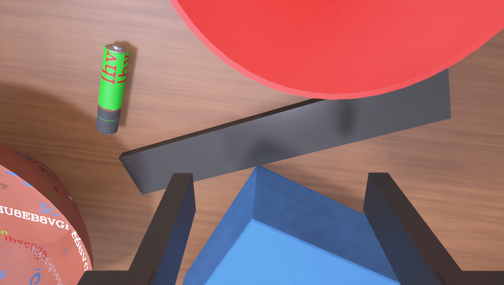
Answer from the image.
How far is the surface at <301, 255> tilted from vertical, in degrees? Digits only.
90
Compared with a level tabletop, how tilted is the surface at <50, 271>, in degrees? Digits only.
49
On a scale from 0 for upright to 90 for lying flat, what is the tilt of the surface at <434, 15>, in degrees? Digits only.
43
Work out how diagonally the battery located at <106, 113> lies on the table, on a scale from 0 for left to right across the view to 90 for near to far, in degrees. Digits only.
71
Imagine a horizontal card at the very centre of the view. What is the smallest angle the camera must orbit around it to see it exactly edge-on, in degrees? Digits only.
59
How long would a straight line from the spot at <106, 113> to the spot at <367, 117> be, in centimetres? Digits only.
12.5
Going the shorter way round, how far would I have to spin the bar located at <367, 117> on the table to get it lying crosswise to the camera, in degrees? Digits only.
19
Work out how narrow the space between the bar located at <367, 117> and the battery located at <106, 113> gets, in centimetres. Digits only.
1.4
